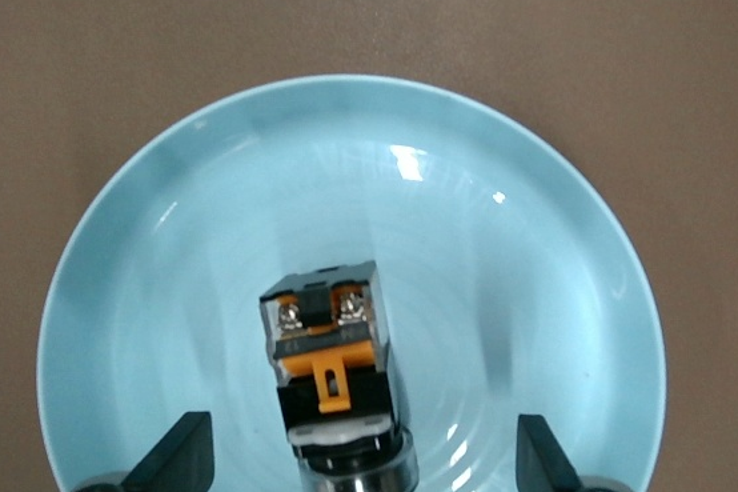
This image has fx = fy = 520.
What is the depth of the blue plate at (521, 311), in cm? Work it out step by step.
Real span ≈ 18.0 cm
Edges: (43, 318), (657, 318)
Span in pixels = 657 − 43 = 614 px
Distance from the camera = focal length × real span / span in pixels = 520 × 18.0 / 614 = 15.2 cm
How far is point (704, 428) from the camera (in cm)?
17.4
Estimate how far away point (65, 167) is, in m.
0.17
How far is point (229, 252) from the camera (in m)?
0.16
